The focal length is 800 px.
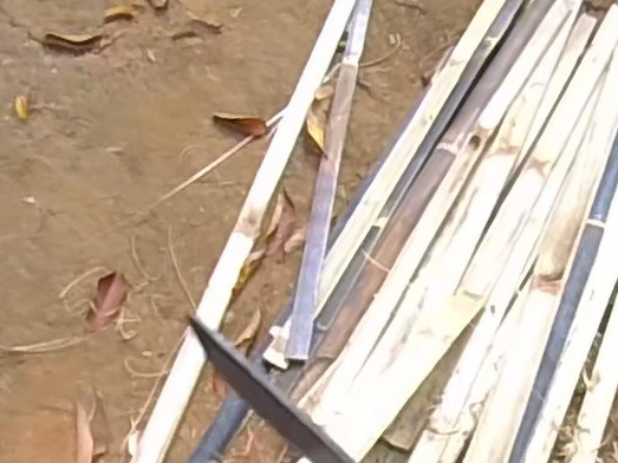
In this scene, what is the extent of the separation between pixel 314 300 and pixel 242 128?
12.02 inches

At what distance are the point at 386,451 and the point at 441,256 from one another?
26.9cm

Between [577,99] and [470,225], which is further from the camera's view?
[577,99]

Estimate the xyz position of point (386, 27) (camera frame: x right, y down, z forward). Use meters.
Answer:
(0.130, -0.336, 1.314)

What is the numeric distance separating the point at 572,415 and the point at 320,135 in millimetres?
507

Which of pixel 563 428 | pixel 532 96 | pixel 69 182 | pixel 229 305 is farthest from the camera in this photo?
pixel 532 96

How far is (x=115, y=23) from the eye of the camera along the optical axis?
4.227 ft

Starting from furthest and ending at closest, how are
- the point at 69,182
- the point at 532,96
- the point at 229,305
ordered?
the point at 532,96, the point at 69,182, the point at 229,305

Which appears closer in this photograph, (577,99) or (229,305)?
(229,305)

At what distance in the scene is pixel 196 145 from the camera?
3.749 ft

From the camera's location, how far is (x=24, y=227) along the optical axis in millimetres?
1060

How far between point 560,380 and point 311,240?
35.5 cm

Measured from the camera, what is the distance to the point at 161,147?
1.140 meters

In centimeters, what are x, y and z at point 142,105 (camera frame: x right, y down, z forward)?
(-24.4, -18.5, 118.4)

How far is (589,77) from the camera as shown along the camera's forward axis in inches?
48.64

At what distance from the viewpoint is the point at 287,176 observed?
1118mm

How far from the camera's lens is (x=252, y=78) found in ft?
3.998

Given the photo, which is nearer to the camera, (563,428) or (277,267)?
(563,428)

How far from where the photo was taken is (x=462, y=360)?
0.950 meters

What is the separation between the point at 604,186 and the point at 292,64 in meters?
0.499

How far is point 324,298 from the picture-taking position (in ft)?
3.275

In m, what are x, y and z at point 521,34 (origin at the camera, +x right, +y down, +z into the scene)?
(0.350, -0.323, 1.298)

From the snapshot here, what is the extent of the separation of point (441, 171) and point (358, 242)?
17.7 centimetres
